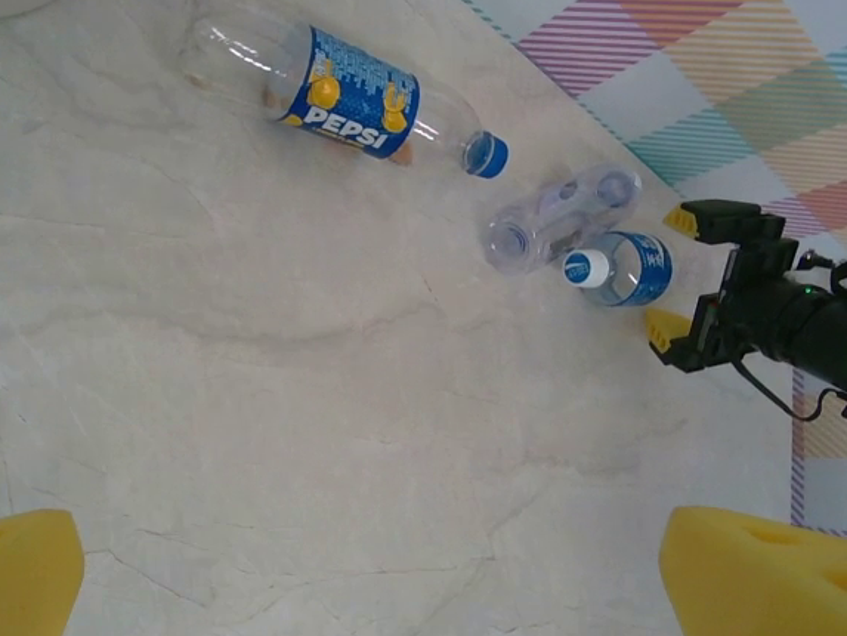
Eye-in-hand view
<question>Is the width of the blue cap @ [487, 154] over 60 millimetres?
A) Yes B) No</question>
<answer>B</answer>
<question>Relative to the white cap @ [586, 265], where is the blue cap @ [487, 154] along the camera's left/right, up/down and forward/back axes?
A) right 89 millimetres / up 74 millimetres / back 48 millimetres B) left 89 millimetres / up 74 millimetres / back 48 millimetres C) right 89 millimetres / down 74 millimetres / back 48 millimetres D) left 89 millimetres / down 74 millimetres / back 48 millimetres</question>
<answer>B</answer>
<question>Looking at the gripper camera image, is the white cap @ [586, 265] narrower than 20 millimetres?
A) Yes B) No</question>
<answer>B</answer>
